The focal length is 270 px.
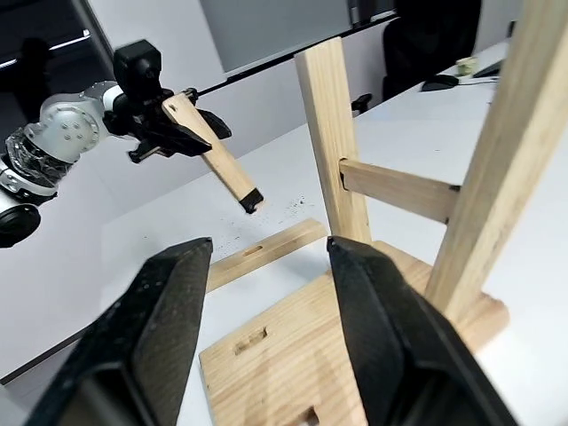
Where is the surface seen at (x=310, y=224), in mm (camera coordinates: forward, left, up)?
(410, -45, 5)

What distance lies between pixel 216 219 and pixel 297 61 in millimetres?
400

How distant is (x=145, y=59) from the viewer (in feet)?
0.805

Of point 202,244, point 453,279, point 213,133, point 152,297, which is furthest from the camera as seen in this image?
point 213,133

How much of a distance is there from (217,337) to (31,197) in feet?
0.912

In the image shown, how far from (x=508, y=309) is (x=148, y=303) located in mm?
282

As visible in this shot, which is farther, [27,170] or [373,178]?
[27,170]

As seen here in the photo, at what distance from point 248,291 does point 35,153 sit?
29.7 cm

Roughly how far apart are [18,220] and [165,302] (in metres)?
0.376

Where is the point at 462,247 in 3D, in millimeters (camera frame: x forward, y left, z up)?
(152, -102, -11)

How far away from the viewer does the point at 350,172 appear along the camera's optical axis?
0.225 metres

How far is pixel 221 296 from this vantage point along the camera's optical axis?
36.2 centimetres

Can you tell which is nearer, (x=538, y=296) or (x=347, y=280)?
(x=347, y=280)

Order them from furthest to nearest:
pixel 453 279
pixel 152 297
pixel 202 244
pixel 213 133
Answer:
pixel 213 133 > pixel 453 279 > pixel 202 244 > pixel 152 297

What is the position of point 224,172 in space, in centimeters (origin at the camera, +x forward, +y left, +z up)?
(26.0, 5.3, 5.4)

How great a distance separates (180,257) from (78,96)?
0.349 meters

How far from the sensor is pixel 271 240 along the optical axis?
0.401 meters

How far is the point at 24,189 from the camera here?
31.2 centimetres

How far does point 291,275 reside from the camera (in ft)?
1.149

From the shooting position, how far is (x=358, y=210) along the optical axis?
0.255 m

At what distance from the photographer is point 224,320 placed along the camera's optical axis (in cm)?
32.3

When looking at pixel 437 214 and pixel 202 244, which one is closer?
pixel 202 244

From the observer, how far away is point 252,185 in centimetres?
26.7
